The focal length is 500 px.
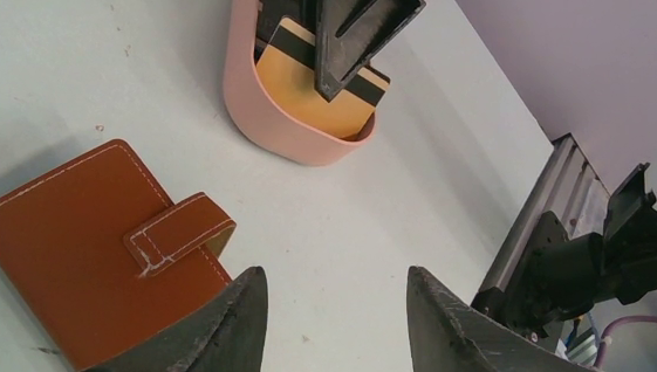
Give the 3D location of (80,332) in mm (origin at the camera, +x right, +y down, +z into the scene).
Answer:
(-101, 60, 203)

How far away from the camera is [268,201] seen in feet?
1.040

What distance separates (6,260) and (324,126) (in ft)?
0.653

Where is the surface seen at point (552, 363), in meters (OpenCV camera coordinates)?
(0.035, 0.028, 0.076)

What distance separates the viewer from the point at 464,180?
1.574 ft

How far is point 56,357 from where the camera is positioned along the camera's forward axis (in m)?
0.209

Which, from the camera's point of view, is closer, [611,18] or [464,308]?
[464,308]

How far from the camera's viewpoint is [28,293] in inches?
7.95

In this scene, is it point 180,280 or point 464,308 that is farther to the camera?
point 180,280

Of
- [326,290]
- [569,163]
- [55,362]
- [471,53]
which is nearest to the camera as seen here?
[55,362]

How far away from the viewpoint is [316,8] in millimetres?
297

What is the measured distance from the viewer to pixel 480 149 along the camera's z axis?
1.731ft

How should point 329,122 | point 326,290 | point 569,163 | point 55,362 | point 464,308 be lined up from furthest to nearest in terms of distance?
point 569,163, point 329,122, point 326,290, point 55,362, point 464,308

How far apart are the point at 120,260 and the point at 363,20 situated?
193 millimetres

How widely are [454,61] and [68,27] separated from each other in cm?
41.4

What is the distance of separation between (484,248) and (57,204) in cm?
35.2

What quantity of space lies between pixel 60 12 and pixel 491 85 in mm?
476

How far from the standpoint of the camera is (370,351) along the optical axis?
31.7 centimetres

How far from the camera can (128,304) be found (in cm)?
21.1

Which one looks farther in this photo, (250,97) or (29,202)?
(250,97)

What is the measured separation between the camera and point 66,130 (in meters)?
0.255

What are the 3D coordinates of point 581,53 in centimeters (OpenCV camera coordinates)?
(33.6, -17.6, 66.8)

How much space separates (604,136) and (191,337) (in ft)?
2.431
